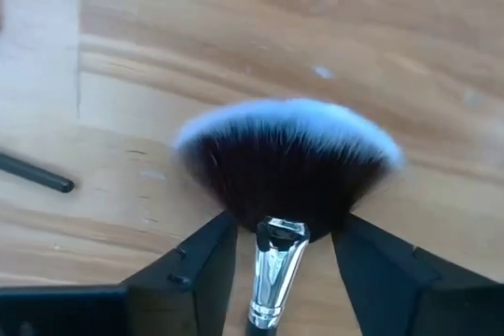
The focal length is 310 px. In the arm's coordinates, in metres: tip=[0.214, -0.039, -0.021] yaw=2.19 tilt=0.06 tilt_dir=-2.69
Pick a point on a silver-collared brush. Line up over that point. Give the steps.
Silver-collared brush: at (287, 158)
Spot straight below the gripper: (291, 220)
Gap right in the picture ≈ -0.003 m
Gap up in the picture ≈ 0.027 m
Picture right, in the arm's axes = (cos(yaw), sin(yaw)) = (cos(2.19), sin(2.19)) = (-0.580, 0.814)
Picture up, in the arm's axes = (-sin(yaw), cos(yaw)) = (-0.814, -0.580)
Move = gap right × picture right + gap up × picture up = -0.003 × (-0.580, 0.814) + 0.027 × (-0.814, -0.580) = (-0.020, -0.018) m
Target = tip + move = (0.214, -0.039) + (-0.020, -0.018) = (0.194, -0.057) m
Length of the move = √((-0.020)² + (-0.018)²) = 0.027 m
Lined up to begin with (within 0.02 m)? 0.027 ≥ 0.02, so no
